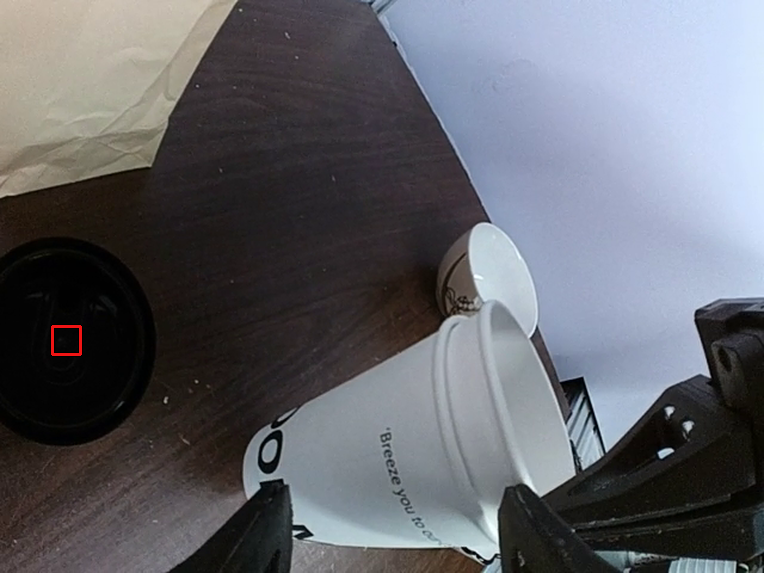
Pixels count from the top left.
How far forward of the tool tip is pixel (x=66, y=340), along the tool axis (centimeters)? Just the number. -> 5.6
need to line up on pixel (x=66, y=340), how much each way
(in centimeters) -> 15.0 to the left, then 1.1 up
